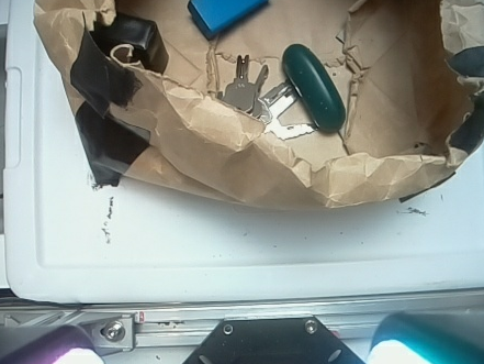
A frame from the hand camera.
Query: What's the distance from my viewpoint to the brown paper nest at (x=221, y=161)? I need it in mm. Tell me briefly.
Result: The camera is separated from the brown paper nest at (x=221, y=161) by 181 mm.
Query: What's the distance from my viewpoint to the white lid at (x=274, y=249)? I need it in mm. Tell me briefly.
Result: The camera is separated from the white lid at (x=274, y=249) by 280 mm.
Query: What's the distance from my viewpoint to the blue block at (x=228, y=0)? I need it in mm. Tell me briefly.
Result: The camera is separated from the blue block at (x=228, y=0) by 270 mm.
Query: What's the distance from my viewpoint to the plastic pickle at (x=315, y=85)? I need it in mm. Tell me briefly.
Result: The camera is separated from the plastic pickle at (x=315, y=85) by 265 mm.
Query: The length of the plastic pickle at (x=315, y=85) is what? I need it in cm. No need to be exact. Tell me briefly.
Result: Measured along its longest side, the plastic pickle at (x=315, y=85) is about 7 cm.
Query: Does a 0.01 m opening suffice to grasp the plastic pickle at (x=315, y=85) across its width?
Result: Nope.
